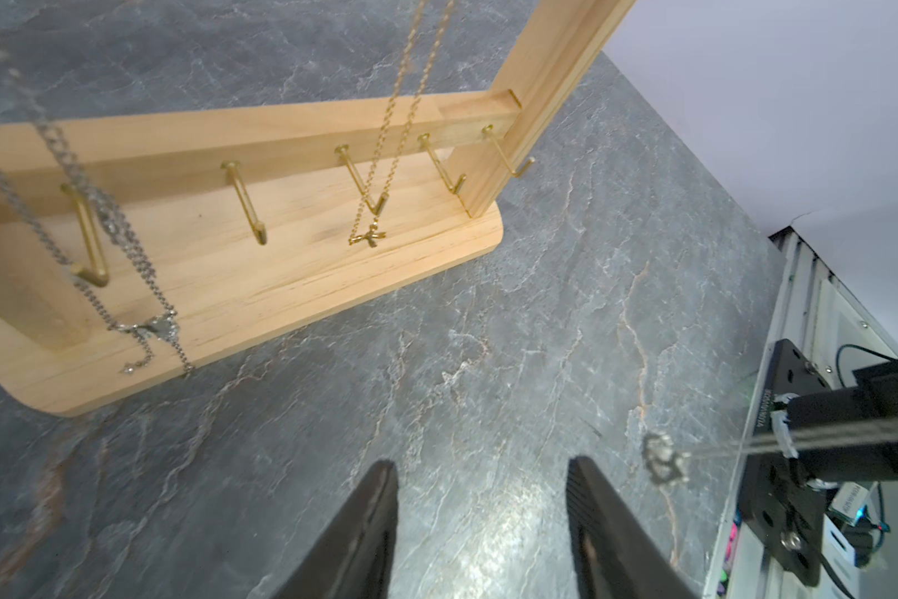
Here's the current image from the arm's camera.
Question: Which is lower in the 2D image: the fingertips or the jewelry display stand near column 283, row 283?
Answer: the fingertips

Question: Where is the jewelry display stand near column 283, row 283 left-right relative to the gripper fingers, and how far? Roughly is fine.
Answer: 10 centimetres left

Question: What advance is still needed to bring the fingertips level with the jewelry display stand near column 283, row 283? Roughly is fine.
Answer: 11 centimetres

